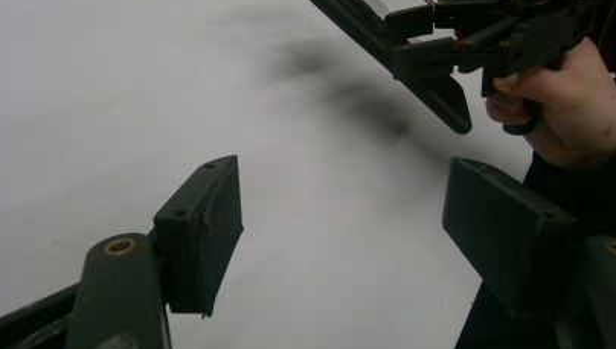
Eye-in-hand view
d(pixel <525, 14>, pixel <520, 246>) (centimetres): 20.7
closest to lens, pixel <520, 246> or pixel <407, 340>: pixel <520, 246>
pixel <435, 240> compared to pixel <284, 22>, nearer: pixel <435, 240>
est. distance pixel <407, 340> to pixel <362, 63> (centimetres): 25.3
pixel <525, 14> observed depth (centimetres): 21.4
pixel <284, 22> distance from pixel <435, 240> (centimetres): 23.4
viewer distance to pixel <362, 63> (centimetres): 33.4
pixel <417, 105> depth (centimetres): 34.1
